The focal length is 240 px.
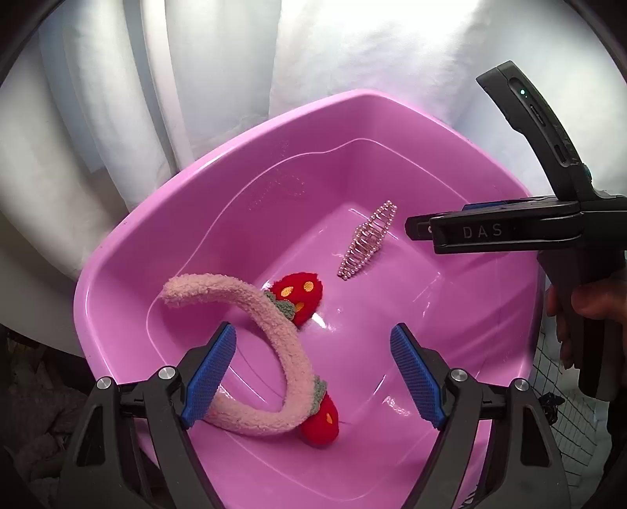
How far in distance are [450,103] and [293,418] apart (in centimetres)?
33.7

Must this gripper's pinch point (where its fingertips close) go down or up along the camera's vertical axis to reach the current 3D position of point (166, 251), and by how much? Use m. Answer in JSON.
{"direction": "up", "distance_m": 0.042}

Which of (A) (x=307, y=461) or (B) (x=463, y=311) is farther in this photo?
(B) (x=463, y=311)

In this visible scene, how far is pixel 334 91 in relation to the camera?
0.801 feet

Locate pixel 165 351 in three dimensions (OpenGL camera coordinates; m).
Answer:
(-0.115, -0.070, -0.153)

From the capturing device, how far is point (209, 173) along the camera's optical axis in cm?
14.3

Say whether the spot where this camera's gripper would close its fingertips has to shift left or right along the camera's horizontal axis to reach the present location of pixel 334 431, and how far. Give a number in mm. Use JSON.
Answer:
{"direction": "right", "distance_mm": 21}

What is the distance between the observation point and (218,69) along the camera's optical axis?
23.9 cm

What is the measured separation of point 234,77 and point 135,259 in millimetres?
320

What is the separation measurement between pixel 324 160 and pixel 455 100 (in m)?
0.17

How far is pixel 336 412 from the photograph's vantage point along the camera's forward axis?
0.21 metres

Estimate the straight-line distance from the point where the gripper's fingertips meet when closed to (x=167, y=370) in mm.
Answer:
81

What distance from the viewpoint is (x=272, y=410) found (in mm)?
230

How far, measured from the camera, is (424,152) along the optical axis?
9.43 inches

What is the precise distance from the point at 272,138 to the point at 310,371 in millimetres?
212

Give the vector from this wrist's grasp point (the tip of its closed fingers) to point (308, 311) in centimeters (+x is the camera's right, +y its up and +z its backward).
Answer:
(-0.5, -2.0, -13.8)

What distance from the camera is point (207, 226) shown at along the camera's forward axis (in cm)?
17.2

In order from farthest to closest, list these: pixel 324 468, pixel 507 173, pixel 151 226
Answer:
pixel 507 173 > pixel 324 468 > pixel 151 226

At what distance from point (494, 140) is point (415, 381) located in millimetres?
308

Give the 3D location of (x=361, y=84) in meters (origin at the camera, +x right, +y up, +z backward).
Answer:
(0.056, 0.211, -0.225)

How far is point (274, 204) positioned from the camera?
230 mm

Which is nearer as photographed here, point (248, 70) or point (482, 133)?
point (482, 133)

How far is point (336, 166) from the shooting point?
0.907 feet

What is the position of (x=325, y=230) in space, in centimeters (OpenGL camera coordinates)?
(1.6, 4.7, -34.2)

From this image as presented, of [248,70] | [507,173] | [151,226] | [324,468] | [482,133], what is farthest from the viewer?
[248,70]

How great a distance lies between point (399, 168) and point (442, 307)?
0.612 feet

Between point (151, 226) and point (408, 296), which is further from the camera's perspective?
point (408, 296)
